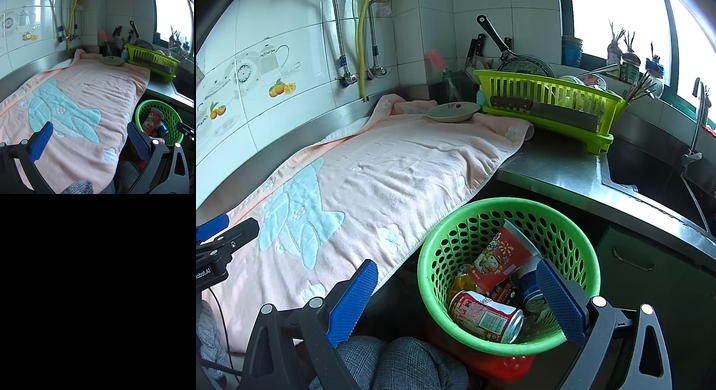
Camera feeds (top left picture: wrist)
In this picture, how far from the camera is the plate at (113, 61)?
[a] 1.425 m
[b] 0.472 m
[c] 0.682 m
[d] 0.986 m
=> c
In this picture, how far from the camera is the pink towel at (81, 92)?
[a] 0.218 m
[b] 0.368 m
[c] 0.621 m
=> b
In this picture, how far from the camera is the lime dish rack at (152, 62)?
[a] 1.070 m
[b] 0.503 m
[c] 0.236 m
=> b
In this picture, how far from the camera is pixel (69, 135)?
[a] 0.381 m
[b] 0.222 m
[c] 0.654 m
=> b
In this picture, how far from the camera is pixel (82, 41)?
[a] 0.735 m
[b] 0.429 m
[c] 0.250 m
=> a
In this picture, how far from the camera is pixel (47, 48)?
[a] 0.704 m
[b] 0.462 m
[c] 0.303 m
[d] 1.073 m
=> b
